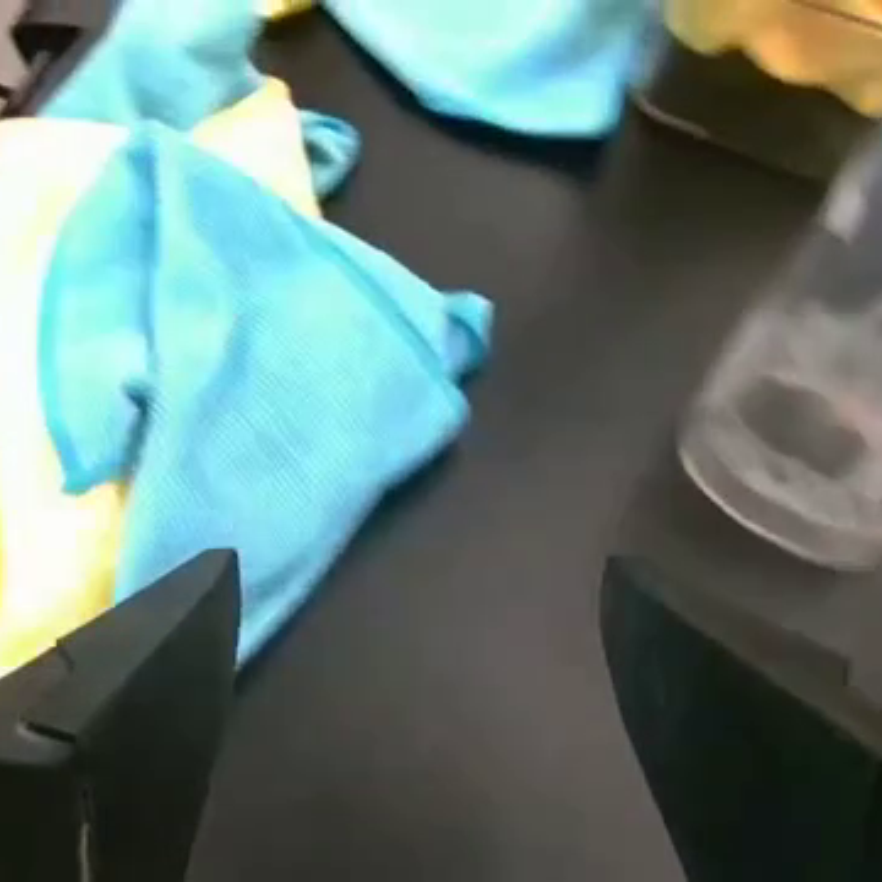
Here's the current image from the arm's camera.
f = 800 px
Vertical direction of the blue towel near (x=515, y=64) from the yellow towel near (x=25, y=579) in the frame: up
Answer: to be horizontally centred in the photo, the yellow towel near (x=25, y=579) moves right.
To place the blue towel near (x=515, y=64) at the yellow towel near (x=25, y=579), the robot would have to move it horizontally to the left in the image.
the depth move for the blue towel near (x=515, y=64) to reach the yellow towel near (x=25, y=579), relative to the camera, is closer
